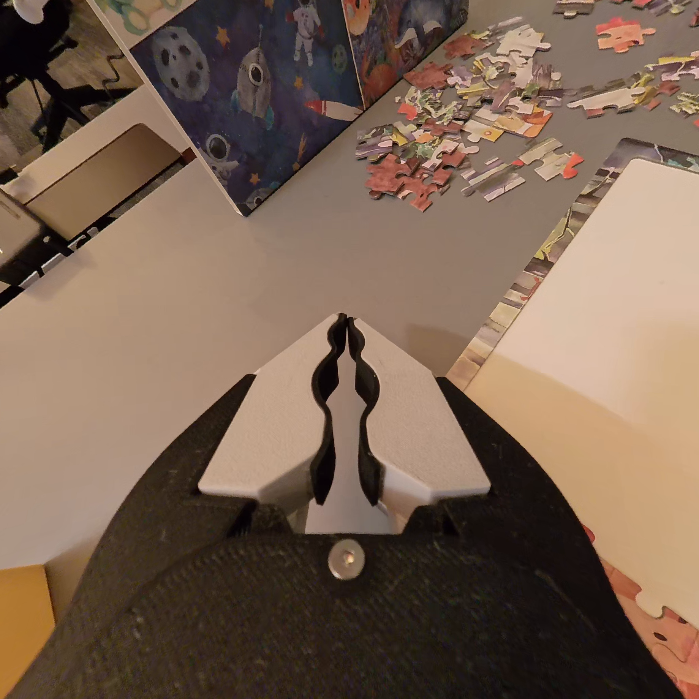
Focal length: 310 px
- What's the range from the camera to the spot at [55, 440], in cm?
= 21.0
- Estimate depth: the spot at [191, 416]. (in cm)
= 19.9
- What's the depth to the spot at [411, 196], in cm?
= 23.4
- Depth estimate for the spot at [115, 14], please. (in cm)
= 15.4
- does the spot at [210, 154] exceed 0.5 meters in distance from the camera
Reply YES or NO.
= NO
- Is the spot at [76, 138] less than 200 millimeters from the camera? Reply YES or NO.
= NO
